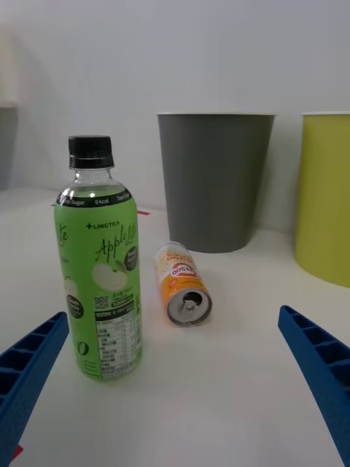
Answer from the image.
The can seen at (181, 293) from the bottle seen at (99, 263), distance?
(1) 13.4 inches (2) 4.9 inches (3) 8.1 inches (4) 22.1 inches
(2)

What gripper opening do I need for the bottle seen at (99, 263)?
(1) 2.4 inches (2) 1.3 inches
(1)

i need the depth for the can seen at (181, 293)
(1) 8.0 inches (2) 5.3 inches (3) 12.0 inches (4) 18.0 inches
(3)

